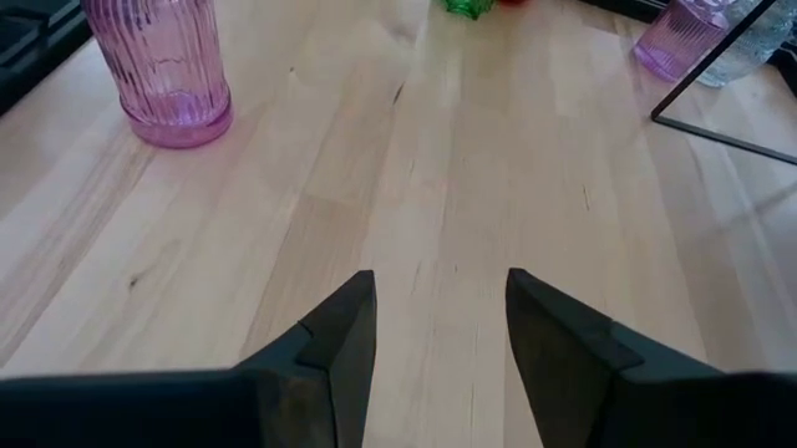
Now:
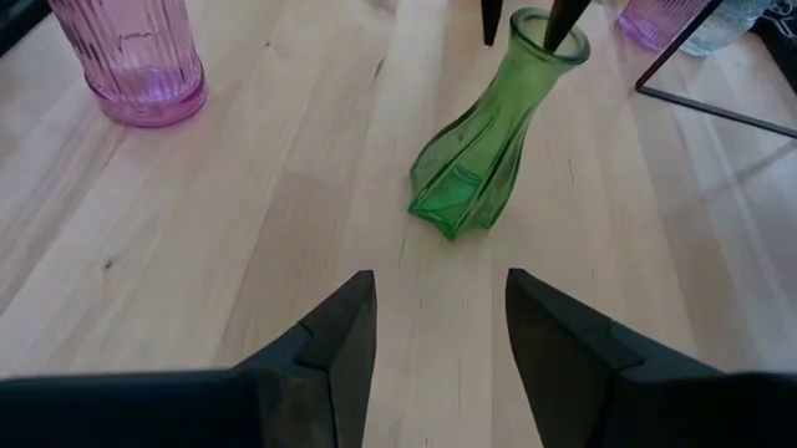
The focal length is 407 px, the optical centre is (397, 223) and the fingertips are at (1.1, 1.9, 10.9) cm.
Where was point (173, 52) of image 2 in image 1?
[204, 78]
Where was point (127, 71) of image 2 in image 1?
[160, 95]
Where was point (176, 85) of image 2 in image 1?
[204, 109]
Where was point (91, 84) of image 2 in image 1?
[125, 107]
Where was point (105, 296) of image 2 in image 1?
[130, 311]
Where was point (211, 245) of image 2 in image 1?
[232, 263]
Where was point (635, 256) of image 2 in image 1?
[650, 284]
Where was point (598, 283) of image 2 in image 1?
[610, 298]
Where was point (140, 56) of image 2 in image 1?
[172, 81]
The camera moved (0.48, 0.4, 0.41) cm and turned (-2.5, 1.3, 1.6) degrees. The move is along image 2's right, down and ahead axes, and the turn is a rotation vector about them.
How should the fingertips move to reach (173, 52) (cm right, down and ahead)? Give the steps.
Same point in image 1: (204, 78)
Lens distortion: small
With the camera's turn undone = (204, 78) rotated by (2.5, -1.3, -1.6) degrees = (185, 62)
Parallax in x = 185 - 173 = 12 px
Pixels from centre = 185 - 397 = -212 px
Depth = (focal length * move right - pixels from centre * move ahead) / parallax = (407 * 0.48 - (-212) * 0.41) / 12 = (195.36 - (-86.92)) / 12 = 282.28 / 12 = 23.5 cm
Right of the camera ≈ -13.1 cm
Down from the camera ≈ -10.0 cm
From the fingertips = (right, down, depth) - fingertips = (-13.1, -10.0, 23.5) - (1.1, 1.9, 10.9) = (-14.2, -11.9, 12.6) cm
Between the fingers? no
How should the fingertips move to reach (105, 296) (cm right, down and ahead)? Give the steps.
Same point in image 1: (130, 311)
Lens distortion: small
With the camera's turn undone = (130, 311) rotated by (2.5, -1.3, -1.6) degrees = (121, 301)
Parallax in x = 121 - 105 = 16 px
Pixels from centre = 121 - 397 = -276 px
Depth = (focal length * move right - pixels from centre * move ahead) / parallax = (407 * 0.48 - (-276) * 0.41) / 16 = (195.36 - (-113.16)) / 16 = 308.52 / 16 = 19.3 cm
Right of the camera ≈ -14.1 cm
Down from the camera ≈ 3.5 cm
From the fingertips = (right, down, depth) - fingertips = (-14.1, 3.5, 19.3) - (1.1, 1.9, 10.9) = (-15.2, 1.6, 8.4) cm
Between the fingers? no
